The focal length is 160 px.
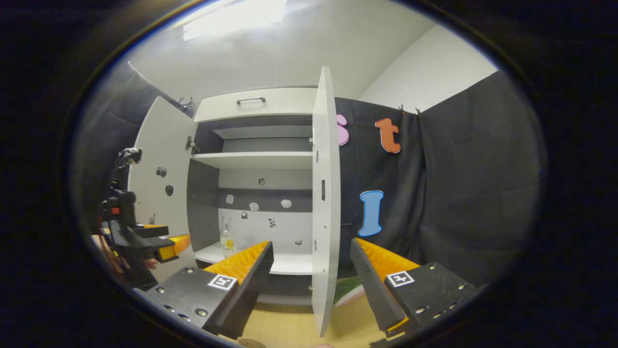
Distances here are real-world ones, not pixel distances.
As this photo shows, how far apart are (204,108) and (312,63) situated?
1.998 meters

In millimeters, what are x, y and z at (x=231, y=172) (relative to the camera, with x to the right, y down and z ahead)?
(-405, -29, 725)

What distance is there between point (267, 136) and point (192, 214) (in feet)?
1.787

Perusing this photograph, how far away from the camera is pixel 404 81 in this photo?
1254mm

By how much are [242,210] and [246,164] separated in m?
0.283

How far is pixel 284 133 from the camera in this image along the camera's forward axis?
0.708m

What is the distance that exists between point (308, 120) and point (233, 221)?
2.145ft

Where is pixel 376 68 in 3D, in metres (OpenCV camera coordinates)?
(1.030, -1.912, 1.637)

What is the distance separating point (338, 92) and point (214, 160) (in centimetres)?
268.5

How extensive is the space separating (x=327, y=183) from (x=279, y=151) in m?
0.581

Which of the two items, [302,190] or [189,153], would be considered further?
[302,190]

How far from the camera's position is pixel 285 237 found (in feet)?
2.383

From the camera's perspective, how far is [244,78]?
5.931 feet

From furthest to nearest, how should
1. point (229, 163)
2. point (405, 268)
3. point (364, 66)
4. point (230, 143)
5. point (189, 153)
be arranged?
1. point (364, 66)
2. point (230, 143)
3. point (229, 163)
4. point (189, 153)
5. point (405, 268)

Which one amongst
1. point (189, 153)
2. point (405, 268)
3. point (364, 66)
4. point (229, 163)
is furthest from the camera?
point (364, 66)

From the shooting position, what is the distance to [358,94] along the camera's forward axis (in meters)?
2.404

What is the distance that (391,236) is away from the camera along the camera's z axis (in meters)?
0.845

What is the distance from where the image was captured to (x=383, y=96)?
1.708 meters

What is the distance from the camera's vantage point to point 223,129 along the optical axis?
0.594 meters

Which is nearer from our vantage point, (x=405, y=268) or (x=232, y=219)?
(x=405, y=268)

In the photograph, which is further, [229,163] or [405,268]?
[229,163]

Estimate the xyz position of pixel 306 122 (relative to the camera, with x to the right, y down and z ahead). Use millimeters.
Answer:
(-13, -253, 583)

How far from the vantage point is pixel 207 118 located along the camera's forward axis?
1.568 feet
